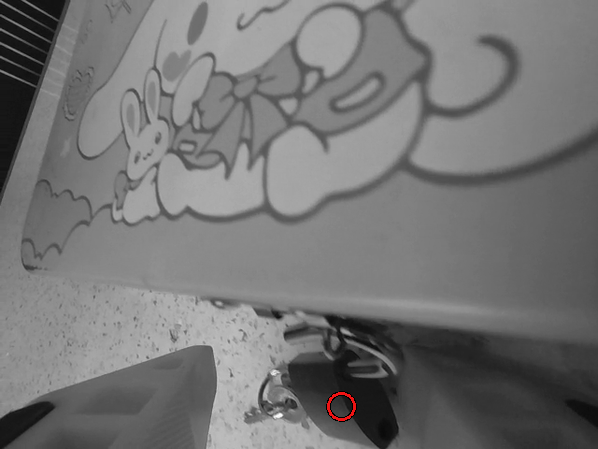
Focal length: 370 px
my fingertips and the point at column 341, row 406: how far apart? 0.5 inches
